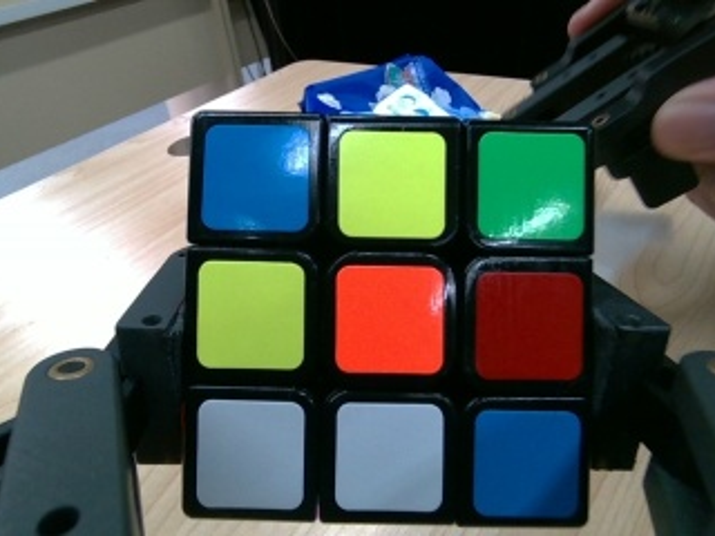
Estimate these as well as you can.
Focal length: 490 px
What's the range from the camera to the surface at x=229, y=179?
[A] 12.6 centimetres [B] 6.9 centimetres
Answer: B
What's the range from the camera to the cube located at x=389, y=320?
[A] 13.9 centimetres [B] 7.0 centimetres [C] 3.6 centimetres
Answer: B
What's the range from the camera to the surface at x=365, y=79?
[A] 145.6 centimetres [B] 95.1 centimetres [C] 40.6 centimetres [D] 62.1 centimetres
Answer: C
What's the range from the camera to the surface at x=186, y=418?
[A] 2.3 centimetres [B] 6.9 centimetres [C] 4.0 centimetres [D] 1.3 centimetres
Answer: B
What's the range from the camera to the surface at x=472, y=135?
[A] 7.2 centimetres [B] 3.8 centimetres
Answer: A
What's the range from the camera to the surface at x=604, y=226?
[A] 46.3 centimetres [B] 28.8 centimetres
Answer: B
